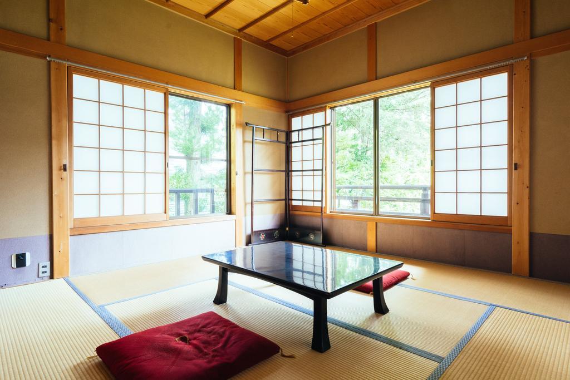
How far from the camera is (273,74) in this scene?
18.0 ft

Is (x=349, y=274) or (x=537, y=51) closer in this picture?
(x=349, y=274)

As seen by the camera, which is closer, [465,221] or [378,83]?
[465,221]

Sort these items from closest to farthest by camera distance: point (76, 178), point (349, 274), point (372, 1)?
point (349, 274)
point (76, 178)
point (372, 1)

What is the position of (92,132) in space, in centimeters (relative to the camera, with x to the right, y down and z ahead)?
(-218, -65, 352)

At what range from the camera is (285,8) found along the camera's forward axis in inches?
164

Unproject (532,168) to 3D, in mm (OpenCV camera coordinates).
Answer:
(2547, -218, 3213)

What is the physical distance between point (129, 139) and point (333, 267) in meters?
2.96

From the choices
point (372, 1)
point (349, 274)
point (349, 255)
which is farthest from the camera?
point (372, 1)

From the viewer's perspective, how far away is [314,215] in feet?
17.3

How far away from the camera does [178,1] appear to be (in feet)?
13.2

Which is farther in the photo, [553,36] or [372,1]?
[372,1]

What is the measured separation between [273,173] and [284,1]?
8.49 ft

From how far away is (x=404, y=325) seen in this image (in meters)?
2.17

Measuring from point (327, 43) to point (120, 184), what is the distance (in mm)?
3784

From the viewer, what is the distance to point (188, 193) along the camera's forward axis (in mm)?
4445

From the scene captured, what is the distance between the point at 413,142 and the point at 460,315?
4369mm

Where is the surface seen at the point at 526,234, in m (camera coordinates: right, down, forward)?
(2.50, 0.46, 3.23)

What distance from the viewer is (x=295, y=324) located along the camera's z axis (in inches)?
87.1

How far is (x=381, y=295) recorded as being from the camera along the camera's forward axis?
2383 mm

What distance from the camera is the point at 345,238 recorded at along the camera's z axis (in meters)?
4.86

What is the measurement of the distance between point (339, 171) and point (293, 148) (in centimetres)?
112

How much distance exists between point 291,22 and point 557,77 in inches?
130
